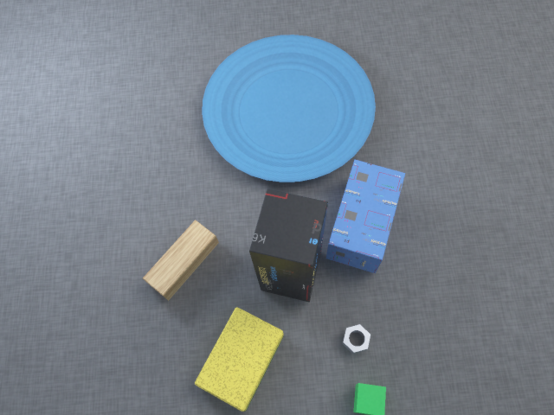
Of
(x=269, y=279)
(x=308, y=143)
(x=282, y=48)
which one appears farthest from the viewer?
(x=282, y=48)

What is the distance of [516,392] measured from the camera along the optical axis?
2.126 ft

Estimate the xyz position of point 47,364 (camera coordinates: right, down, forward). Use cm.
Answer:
(-30.6, 20.9, 68.3)

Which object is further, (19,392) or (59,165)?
(59,165)

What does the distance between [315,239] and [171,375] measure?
0.290 metres

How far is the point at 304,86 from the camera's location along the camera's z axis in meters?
0.830

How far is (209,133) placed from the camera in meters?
0.782

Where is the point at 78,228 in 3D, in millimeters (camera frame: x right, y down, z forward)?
(-293, 31, 755)

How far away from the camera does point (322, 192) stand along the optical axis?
0.762m

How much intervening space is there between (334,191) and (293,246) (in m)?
0.242

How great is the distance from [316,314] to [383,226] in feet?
0.489

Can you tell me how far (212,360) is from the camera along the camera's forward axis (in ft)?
2.128

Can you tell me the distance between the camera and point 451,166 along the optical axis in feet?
2.526

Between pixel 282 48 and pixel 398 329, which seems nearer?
pixel 398 329

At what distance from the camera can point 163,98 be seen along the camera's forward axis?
0.836m

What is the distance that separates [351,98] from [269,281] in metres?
0.337

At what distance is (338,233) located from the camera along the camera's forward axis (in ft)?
2.187
